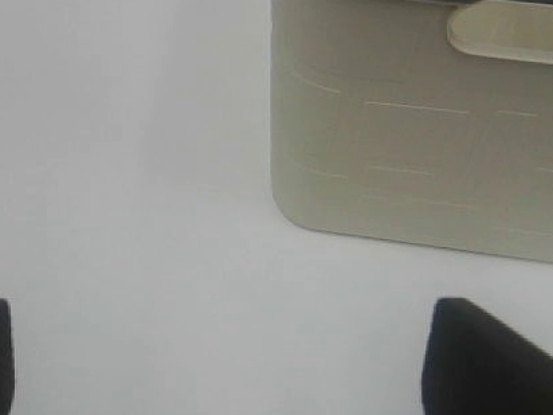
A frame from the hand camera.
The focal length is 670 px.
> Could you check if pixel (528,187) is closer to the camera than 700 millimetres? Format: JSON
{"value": true}
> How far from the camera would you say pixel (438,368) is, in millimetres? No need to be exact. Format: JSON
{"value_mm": 119}
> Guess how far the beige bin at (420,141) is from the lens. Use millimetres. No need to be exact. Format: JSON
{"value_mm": 334}
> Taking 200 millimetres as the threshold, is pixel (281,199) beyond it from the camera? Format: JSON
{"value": true}
